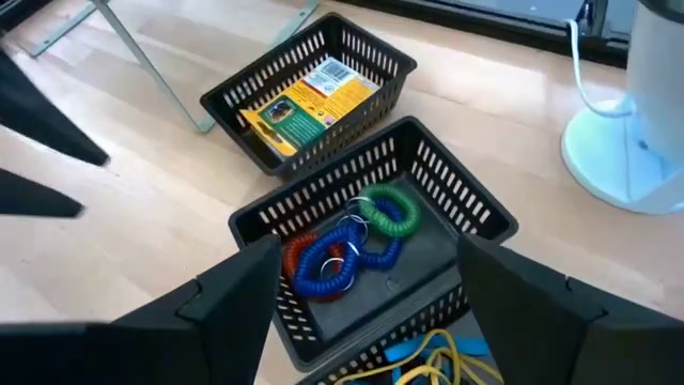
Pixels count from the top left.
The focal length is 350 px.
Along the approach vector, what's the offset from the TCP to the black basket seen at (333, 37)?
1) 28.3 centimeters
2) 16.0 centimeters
1) 28.3 centimeters
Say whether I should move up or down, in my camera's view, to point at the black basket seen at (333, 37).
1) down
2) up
2) up
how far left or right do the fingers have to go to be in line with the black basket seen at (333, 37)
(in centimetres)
left 1.8 centimeters
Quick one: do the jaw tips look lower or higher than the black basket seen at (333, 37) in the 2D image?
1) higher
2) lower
2) lower
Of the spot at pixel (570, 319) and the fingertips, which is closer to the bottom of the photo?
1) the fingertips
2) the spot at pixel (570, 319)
2) the spot at pixel (570, 319)
